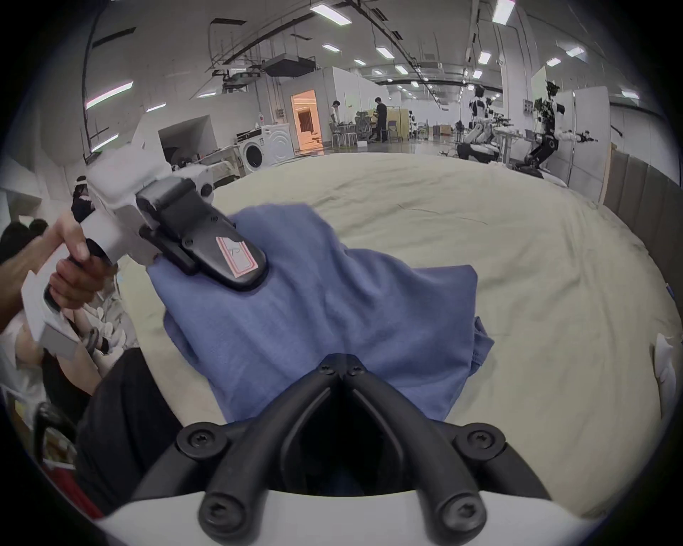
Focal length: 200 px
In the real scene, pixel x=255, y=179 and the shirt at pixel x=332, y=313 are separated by 32.5 inches, point to point.
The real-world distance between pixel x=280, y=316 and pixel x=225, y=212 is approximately 16.7 inches.
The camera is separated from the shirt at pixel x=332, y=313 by 4.6 inches.
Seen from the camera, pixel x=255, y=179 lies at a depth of 29.1 inches.
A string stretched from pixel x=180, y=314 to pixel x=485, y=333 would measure 8.5 inches.
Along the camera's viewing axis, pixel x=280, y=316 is 5.1 inches out.
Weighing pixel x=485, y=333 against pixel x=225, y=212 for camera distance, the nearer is pixel x=485, y=333.
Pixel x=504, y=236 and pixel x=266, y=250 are 11.7 inches apart.
